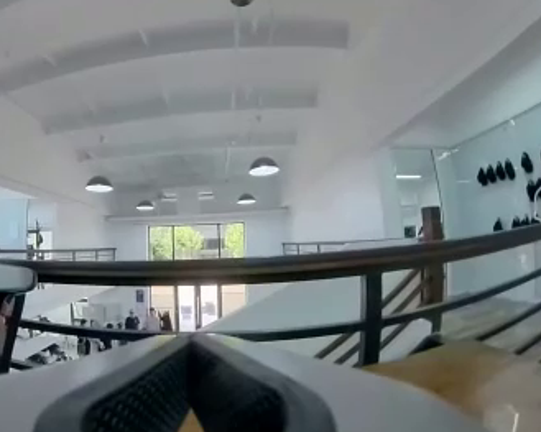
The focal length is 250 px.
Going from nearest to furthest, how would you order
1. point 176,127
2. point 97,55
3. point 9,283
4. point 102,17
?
1. point 9,283
2. point 102,17
3. point 97,55
4. point 176,127

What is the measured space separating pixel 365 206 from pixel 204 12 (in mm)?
3418

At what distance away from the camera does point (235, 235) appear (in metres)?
6.356

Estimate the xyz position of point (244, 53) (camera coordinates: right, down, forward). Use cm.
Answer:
(-25.4, -229.5, 315.5)

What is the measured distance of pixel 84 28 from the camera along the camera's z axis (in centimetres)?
202.3

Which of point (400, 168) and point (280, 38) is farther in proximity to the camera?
point (400, 168)

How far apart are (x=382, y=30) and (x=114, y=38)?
3.288 m

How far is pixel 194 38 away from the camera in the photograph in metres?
2.750

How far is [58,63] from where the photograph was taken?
2.336 m

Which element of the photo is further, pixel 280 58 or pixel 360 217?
pixel 360 217

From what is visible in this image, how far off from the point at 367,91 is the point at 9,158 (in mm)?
5897

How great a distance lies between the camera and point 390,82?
2.617m

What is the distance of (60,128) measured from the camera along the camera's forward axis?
139.78 inches

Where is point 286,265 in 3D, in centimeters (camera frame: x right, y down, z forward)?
(5.0, 14.1, 72.4)

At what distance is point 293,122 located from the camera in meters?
5.122

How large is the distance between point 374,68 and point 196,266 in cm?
326.8

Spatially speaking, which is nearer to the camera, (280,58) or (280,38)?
(280,38)

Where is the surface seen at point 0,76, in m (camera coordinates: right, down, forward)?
(-3.921, -2.258, 2.000)

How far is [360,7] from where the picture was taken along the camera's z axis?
2589 mm

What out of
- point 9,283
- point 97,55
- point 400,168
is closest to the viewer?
point 9,283

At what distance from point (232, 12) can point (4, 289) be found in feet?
11.245

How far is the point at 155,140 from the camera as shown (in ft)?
15.802

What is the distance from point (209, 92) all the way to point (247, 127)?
1.252 meters
